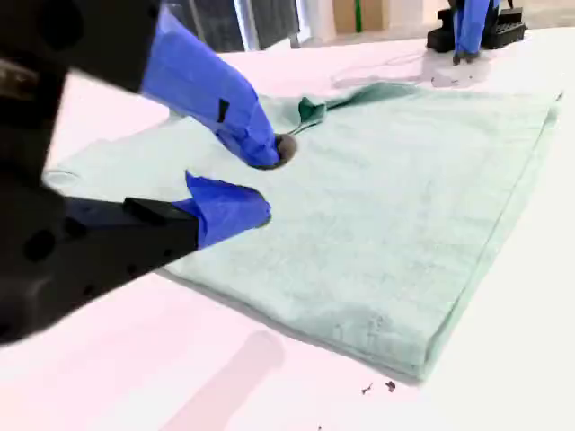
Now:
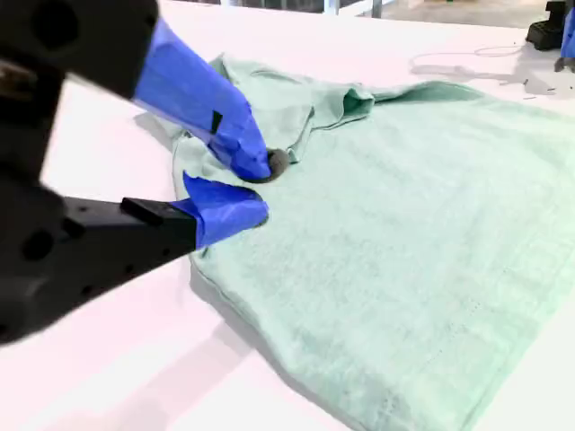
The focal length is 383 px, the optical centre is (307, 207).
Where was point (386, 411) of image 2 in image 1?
[374, 331]
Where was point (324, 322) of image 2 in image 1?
[311, 281]
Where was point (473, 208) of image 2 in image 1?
[424, 176]
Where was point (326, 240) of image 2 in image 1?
[303, 220]
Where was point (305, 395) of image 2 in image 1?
[303, 338]
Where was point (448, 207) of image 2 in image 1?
[404, 179]
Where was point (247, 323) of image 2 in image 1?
[244, 295]
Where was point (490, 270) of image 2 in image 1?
[446, 218]
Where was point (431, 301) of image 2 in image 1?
[400, 249]
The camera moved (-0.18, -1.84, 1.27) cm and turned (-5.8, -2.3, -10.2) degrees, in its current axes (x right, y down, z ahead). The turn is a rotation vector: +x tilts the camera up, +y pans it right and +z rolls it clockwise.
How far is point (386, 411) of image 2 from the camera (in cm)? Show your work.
In image 1: (374, 331)
Lens distortion: too large to triangulate
Depth by eye ≈ 7.4 cm
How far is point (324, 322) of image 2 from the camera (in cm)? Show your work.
In image 1: (311, 281)
Lens distortion: too large to triangulate
Depth by eye ≈ 9.1 cm
